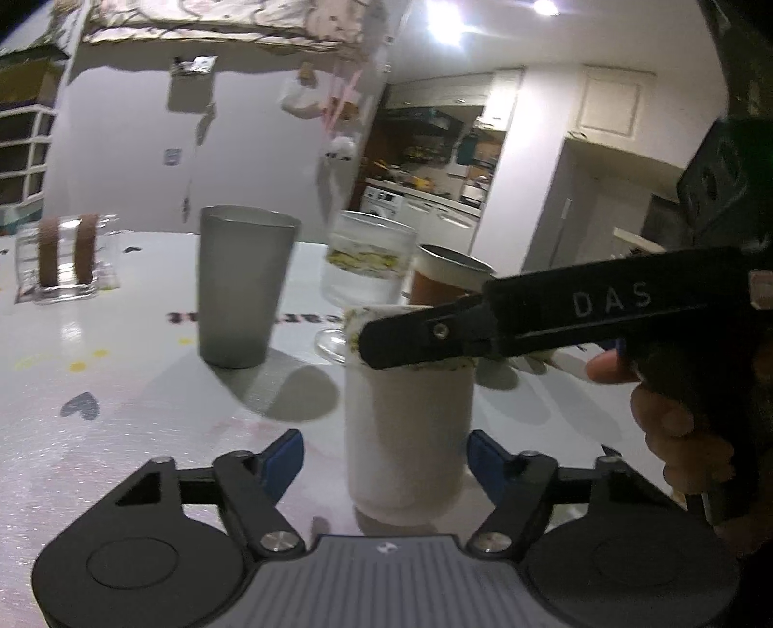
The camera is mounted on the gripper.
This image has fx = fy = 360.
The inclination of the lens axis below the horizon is 20 degrees.
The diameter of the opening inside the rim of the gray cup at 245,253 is 6 cm.
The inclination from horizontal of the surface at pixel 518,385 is 0 degrees.
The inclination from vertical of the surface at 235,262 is 6 degrees.
